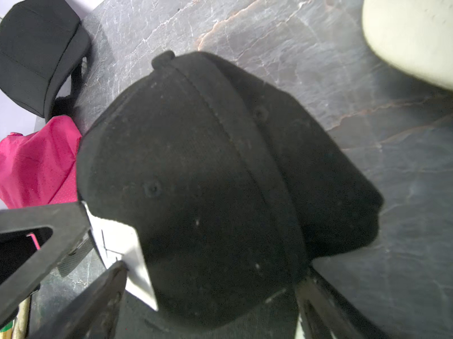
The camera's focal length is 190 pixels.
Could you tell me how far to the left or right the black fabric baseball cap at 41,44 is from the fingers? -> From here, 261 mm to the left.
Compute the depth of the black fabric baseball cap at 41,44 in camera coordinates. -> It's about 293 mm away.
